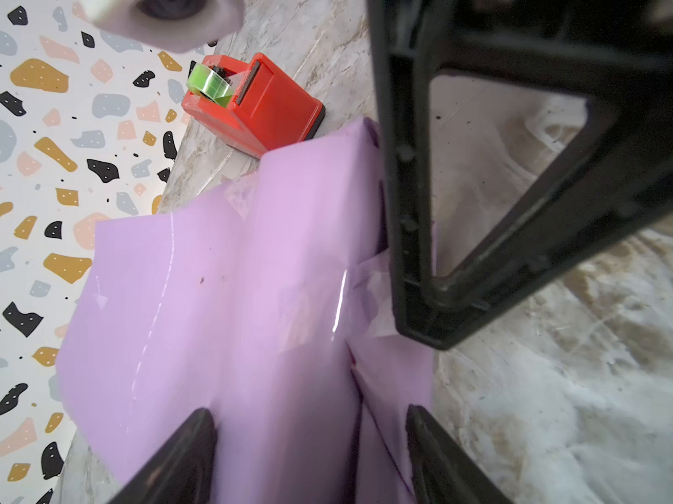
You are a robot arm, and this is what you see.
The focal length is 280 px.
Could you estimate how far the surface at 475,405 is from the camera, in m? 0.118 m
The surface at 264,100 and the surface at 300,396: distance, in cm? 20.5 cm
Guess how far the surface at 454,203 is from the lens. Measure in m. 0.154 m
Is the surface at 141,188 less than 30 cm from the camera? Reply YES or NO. NO
